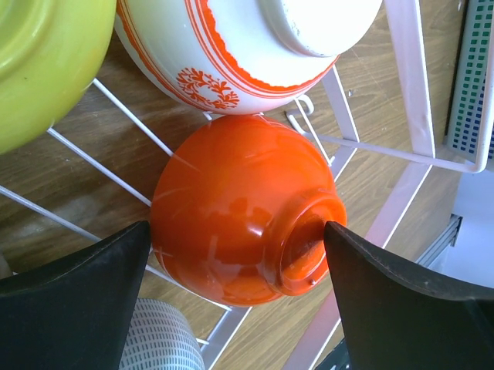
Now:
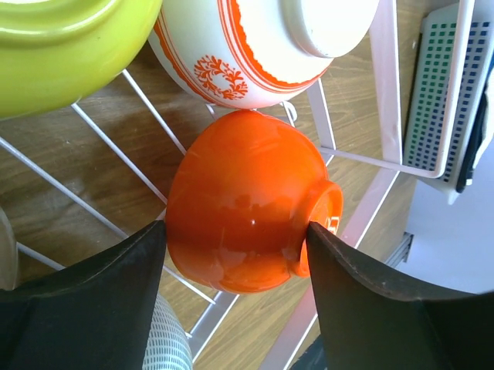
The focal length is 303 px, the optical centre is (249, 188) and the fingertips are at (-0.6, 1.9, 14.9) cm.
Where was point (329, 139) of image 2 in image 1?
[351, 130]
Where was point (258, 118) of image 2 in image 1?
[255, 126]
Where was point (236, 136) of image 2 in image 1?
[228, 145]
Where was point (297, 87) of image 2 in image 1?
[297, 89]
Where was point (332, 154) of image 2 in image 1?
[355, 147]
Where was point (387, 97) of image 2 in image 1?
[412, 85]
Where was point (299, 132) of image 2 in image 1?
[303, 139]
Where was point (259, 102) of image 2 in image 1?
[255, 109]
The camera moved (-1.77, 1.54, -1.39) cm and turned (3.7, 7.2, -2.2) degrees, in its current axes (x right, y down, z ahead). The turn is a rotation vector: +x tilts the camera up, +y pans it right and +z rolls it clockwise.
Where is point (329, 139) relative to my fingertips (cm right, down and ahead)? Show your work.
Same point in image 1: (351, 130)
Lens distortion: small
Without the rotation = (351, 130) rotated by (-3.7, -7.2, 2.2) degrees = (311, 155)
Disparity in x = 311 − 329 = -18 px
Pixels from centre = 311 − 249 = 62 px
Depth = (focal length × move right − pixels from centre × move ahead) / disparity = (303 × (-1.77) − 62 × (-1.39)) / (-18) = (-536.31 − (-86.18)) / (-18) = -450.13 / (-18) = 25.0 cm
Right of the camera = (x − centre x) × depth / focal length = (329 − 249) × 25.0 / 303 = 6.6 cm
Down from the camera = (y − centre y) × depth / focal length = (139 − 188) × 25.0 / 303 = -4.0 cm
Offset = (right, down, depth) − fingertips = (6.6, -4.0, 25.0) − (-0.6, 1.9, 14.9) = (7.2, -5.9, 10.1) cm
Between the fingers? no
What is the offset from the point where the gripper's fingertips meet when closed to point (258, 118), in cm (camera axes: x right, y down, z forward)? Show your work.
Same point in image 1: (255, 126)
Lens distortion: small
Without the rotation = (255, 126) rotated by (-3.7, -7.2, 2.2) degrees = (219, 145)
Disparity in x = 219 − 258 = -39 px
Pixels from centre = 219 − 249 = -30 px
Depth = (focal length × move right − pixels from centre × move ahead) / disparity = (303 × (-1.77) − (-30) × (-1.39)) / (-39) = (-536.31 − 41.7) / (-39) = -578.01 / (-39) = 14.8 cm
Right of the camera = (x − centre x) × depth / focal length = (258 − 249) × 14.8 / 303 = 0.4 cm
Down from the camera = (y − centre y) × depth / focal length = (118 − 188) × 14.8 / 303 = -3.4 cm
Offset = (right, down, depth) − fingertips = (0.4, -3.4, 14.8) − (-0.6, 1.9, 14.9) = (1.0, -5.3, -0.1) cm
Between the fingers? no
